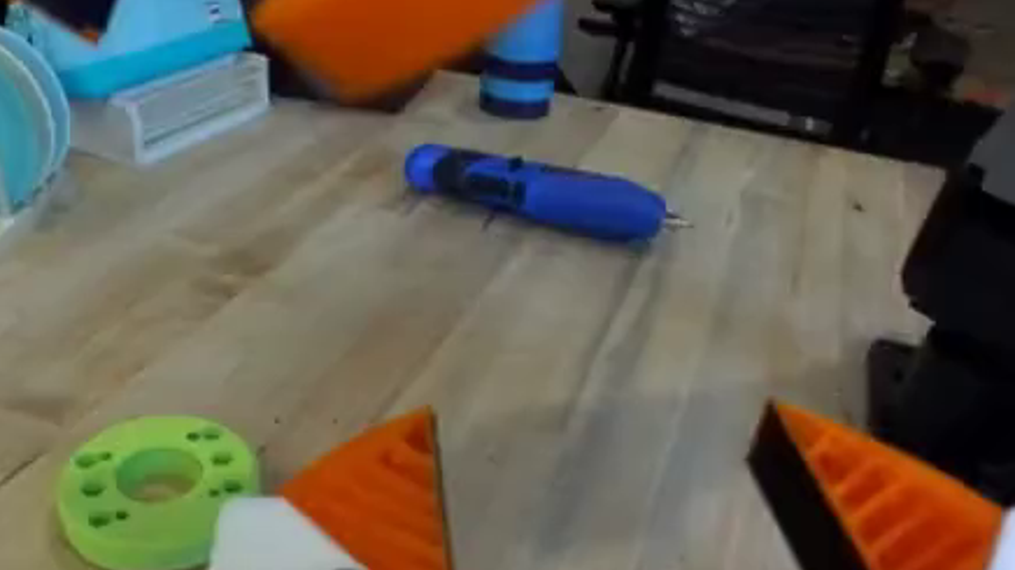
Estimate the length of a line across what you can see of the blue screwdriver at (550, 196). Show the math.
Physical span ~ 23.5 cm
Edge pixels: (407, 168), (688, 224)
Apparent span = sqrt((688 - 407)**2 + (224 - 168)**2) = 287 px
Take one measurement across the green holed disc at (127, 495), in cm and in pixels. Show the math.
Physical span ~ 8.7 cm
Edge pixels: (57, 495), (254, 495)
Apparent span = 254 - 57 = 197 px
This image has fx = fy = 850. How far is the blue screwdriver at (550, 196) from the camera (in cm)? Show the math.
Depth = focal length * physical span / apparent span = 850 * 23.5 / 287 = 69.6 cm
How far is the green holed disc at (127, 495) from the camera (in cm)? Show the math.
Depth = focal length * physical span / apparent span = 850 * 8.7 / 197 = 37.5 cm
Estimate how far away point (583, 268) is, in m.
0.622
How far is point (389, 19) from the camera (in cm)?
12.2
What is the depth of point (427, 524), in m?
0.123
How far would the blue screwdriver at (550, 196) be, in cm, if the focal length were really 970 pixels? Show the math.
Depth = focal length * physical span / apparent span = 970 * 23.5 / 287 = 79.4 cm
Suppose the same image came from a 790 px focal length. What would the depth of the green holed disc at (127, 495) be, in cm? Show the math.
Depth = focal length * physical span / apparent span = 790 * 8.7 / 197 = 34.9 cm
